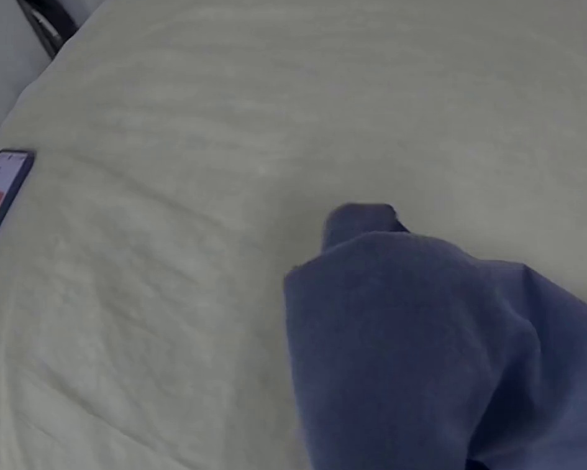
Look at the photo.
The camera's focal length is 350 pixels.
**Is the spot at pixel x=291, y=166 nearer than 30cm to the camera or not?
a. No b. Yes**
b.

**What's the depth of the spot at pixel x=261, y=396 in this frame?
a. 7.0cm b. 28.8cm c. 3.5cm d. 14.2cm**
d.

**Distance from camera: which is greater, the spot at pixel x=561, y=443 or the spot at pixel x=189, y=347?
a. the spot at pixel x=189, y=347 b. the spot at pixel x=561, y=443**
a.

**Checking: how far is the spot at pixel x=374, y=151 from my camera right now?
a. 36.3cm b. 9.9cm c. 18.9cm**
c.

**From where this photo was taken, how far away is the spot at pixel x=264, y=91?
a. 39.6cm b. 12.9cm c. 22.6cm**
c.

